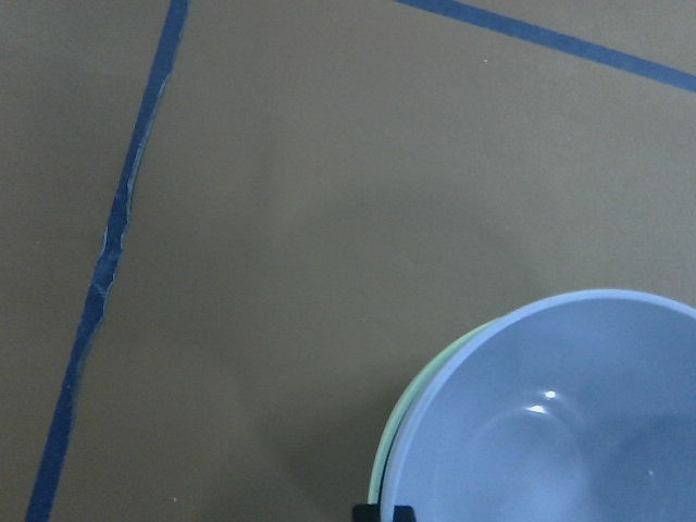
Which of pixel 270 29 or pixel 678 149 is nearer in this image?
pixel 270 29

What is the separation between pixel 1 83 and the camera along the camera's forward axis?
9.24 inches

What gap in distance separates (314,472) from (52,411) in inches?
4.81

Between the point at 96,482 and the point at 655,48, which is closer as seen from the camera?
the point at 96,482

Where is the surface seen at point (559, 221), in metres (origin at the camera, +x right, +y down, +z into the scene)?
(0.109, -0.022, 0.261)

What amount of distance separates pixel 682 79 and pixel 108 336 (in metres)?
0.33

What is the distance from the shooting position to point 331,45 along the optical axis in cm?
25.3

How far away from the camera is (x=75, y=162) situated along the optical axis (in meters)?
0.24

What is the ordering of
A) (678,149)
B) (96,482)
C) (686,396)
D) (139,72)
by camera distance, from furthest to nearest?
(678,149)
(139,72)
(96,482)
(686,396)

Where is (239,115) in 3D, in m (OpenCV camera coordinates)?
(-0.053, -0.072, 0.246)

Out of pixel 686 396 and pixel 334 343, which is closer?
pixel 686 396

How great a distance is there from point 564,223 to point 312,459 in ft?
0.57

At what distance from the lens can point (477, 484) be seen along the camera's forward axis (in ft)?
0.69

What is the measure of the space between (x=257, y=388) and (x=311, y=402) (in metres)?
0.03

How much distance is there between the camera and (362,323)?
0.24 metres

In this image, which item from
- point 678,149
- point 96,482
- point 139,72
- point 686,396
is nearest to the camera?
point 686,396

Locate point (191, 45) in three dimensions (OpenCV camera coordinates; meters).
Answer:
(-0.076, -0.106, 0.246)

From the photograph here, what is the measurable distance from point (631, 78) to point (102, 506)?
337 mm

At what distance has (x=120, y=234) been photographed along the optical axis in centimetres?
23.5

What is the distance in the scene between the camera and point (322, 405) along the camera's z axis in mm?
240

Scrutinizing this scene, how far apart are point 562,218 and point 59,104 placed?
9.98 inches

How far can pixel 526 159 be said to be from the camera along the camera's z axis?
261 millimetres

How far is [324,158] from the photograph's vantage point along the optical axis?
249 millimetres
